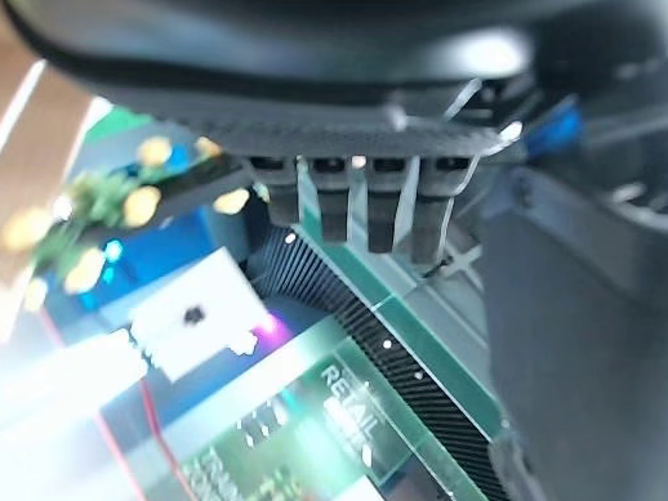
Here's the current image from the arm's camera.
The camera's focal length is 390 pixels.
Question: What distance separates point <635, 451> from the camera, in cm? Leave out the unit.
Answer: 6.1

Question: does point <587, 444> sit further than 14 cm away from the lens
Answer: no

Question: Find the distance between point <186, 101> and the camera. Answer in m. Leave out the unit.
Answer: 0.060

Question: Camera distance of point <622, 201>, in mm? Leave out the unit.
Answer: 54

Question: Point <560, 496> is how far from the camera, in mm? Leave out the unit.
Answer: 70

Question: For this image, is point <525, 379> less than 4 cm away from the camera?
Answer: no

